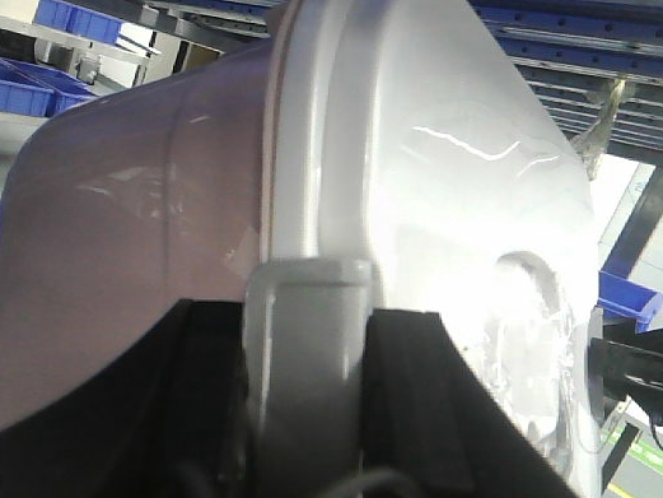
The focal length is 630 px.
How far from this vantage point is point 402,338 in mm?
100

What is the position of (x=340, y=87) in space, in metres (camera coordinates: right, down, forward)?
(0.002, -0.033, 0.126)

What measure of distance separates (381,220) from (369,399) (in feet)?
0.148

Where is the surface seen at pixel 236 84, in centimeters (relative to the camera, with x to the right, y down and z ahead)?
(-2.4, -4.1, 15.5)

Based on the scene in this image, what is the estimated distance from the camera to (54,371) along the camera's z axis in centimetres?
20.8

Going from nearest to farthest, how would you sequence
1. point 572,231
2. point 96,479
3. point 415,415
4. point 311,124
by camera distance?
point 96,479
point 415,415
point 311,124
point 572,231

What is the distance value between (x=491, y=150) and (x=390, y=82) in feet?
0.215

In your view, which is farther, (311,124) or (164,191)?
(164,191)

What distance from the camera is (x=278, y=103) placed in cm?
12.6

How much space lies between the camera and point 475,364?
0.181m

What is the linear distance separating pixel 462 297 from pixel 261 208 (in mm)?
64

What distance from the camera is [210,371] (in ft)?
0.306

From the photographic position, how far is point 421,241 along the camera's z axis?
148 mm

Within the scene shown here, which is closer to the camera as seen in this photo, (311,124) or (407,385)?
(407,385)

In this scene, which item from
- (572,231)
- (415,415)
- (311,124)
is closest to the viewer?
(415,415)

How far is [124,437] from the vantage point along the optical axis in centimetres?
7.1

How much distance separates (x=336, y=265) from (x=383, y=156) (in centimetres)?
3.8

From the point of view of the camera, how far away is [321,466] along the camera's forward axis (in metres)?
0.098

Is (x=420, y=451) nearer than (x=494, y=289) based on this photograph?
Yes

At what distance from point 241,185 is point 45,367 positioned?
0.369 feet

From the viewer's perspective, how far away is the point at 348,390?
0.098m

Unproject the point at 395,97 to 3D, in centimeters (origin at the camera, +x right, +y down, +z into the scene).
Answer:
(1.4, -3.2, 13.4)
